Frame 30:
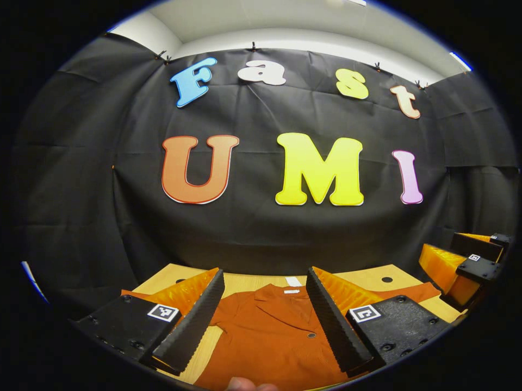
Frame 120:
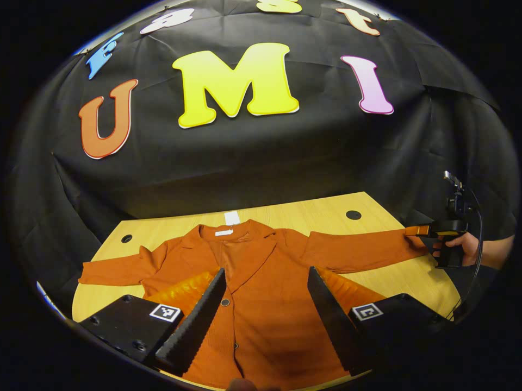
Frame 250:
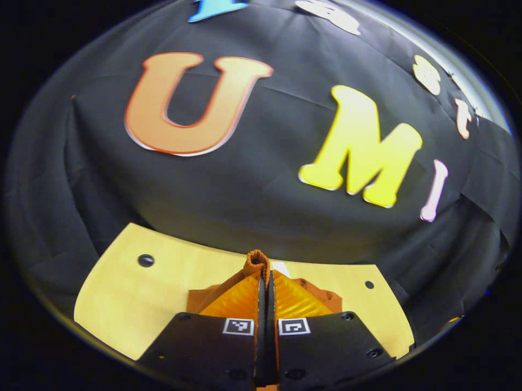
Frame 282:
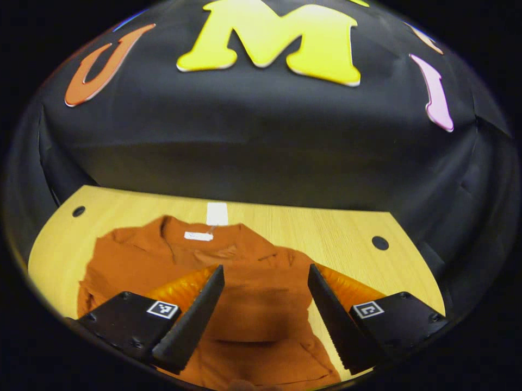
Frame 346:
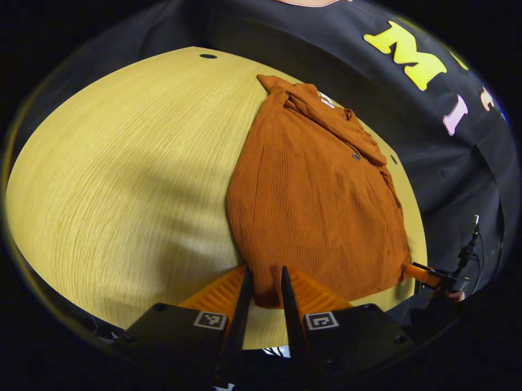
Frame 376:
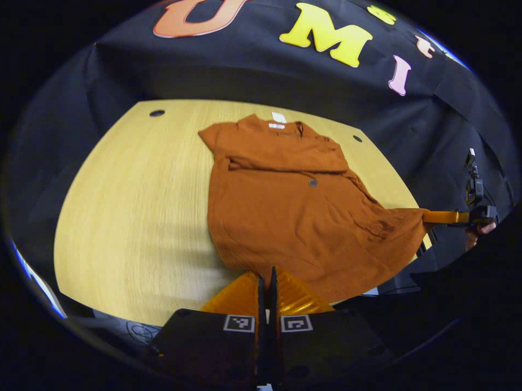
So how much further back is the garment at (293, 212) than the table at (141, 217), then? approximately 7.5 cm
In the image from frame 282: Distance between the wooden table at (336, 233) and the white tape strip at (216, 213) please approximately 29.9 cm
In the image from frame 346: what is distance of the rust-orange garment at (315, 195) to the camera approximately 18.9 cm
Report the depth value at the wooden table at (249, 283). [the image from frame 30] approximately 60.4 cm
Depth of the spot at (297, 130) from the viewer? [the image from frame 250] approximately 35.5 cm
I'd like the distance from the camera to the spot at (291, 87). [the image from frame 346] approximately 30.0 cm
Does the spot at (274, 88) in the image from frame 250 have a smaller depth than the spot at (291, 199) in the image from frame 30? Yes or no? yes
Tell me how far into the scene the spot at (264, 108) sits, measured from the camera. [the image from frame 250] approximately 33.0 cm
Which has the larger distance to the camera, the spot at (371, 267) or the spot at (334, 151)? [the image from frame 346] the spot at (334, 151)
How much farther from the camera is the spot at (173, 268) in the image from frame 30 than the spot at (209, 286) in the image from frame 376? 45.0 cm
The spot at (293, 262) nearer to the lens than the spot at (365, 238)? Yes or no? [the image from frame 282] yes
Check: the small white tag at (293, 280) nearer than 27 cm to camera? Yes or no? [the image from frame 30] no
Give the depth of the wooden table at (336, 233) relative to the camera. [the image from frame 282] approximately 38.2 cm
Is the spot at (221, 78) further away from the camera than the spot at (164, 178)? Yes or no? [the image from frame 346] yes
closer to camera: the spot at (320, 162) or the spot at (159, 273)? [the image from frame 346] the spot at (159, 273)
